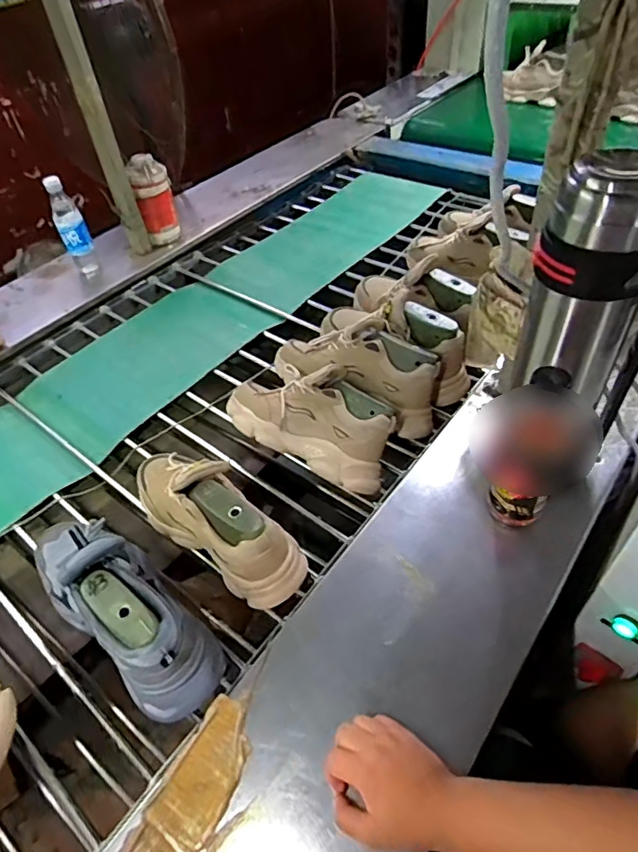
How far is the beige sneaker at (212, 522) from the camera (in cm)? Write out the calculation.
Edge pixels: (154, 455), (285, 601)
Physical span across the line of sight ≈ 25.8 cm
Apparent span = √((285 - 154)² + (601 - 455)²) = 196 px
Focal length ≈ 520 px
Depth = focal length × physical span / apparent span = 520 × 25.8 / 196 = 68.4 cm
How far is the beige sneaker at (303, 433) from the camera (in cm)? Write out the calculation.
Edge pixels: (227, 401), (381, 488)
Physical span across the line of sight ≈ 28.0 cm
Apparent span = √((381 - 227)² + (488 - 401)²) = 177 px
Depth = focal length × physical span / apparent span = 520 × 28.0 / 177 = 82.3 cm
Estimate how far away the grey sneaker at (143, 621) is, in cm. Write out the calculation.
Edge pixels: (52, 526), (204, 706)
Physical span across the line of sight ≈ 27.5 cm
Apparent span = √((204 - 52)² + (706 - 526)²) = 236 px
Depth = focal length × physical span / apparent span = 520 × 27.5 / 236 = 60.6 cm
